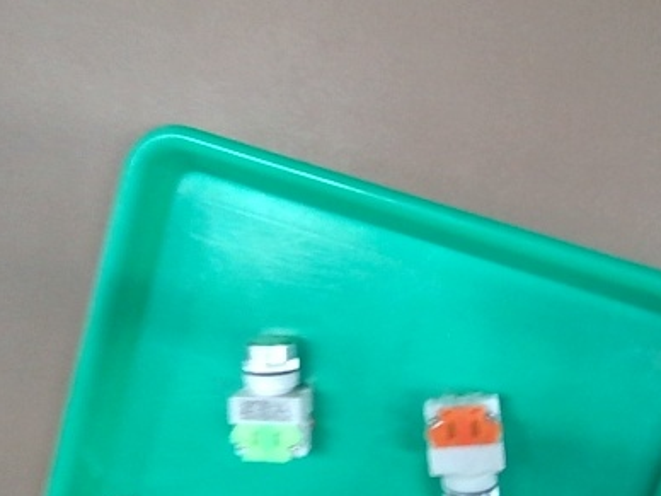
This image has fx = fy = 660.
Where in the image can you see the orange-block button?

(x=464, y=450)

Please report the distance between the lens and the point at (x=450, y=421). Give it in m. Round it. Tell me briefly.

The point at (x=450, y=421) is at a depth of 0.32 metres.

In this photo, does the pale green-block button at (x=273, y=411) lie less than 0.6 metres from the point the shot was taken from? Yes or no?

yes

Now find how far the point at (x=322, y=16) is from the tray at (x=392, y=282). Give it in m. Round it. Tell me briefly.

The straight-line distance between the tray at (x=392, y=282) and the point at (x=322, y=16) is 0.14 metres.

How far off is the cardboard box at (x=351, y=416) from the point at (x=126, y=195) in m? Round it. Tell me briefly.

There isn't a cardboard box in this view.

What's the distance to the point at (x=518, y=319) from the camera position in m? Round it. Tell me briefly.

The distance between the lens and the point at (x=518, y=319) is 0.34 metres.

